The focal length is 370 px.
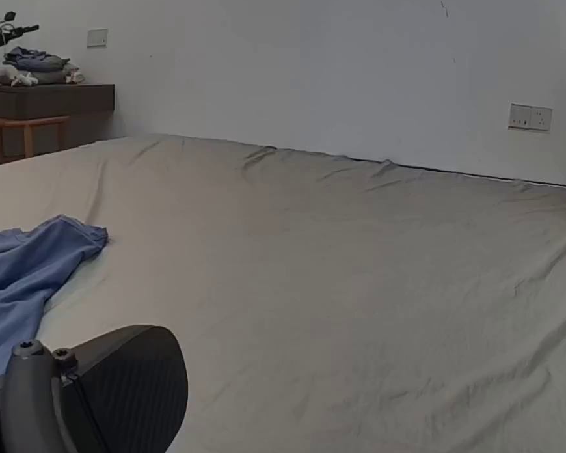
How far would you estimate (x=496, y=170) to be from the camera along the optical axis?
1247 millimetres

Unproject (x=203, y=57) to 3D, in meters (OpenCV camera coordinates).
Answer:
(-0.391, -0.723, 1.538)

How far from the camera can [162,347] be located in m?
0.095

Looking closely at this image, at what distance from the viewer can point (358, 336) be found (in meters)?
0.436

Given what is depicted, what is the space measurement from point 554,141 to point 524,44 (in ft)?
1.337

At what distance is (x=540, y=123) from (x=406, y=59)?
59.1 cm

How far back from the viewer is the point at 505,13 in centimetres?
102.9

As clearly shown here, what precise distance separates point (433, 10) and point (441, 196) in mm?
749

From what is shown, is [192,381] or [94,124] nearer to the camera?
[192,381]

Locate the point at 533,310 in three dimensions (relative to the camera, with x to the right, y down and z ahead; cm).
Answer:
(34.5, 13.8, 44.0)

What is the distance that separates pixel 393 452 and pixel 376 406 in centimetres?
5.6

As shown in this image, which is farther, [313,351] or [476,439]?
[313,351]

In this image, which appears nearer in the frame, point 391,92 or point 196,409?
point 196,409

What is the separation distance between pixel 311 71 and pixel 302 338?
47.58 inches

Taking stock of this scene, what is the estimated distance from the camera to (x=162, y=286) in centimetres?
53.7

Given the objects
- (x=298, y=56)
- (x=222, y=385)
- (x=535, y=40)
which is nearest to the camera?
(x=222, y=385)

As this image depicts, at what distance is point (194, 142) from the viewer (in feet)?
5.190

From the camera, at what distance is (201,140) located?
1620 mm

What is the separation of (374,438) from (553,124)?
1364 mm

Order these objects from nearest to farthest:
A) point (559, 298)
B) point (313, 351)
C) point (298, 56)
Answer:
point (313, 351) < point (559, 298) < point (298, 56)

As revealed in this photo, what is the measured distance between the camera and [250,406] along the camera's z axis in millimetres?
338

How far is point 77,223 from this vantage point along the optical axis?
23.47 inches

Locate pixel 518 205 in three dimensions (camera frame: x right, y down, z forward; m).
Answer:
(0.657, -0.040, 0.896)
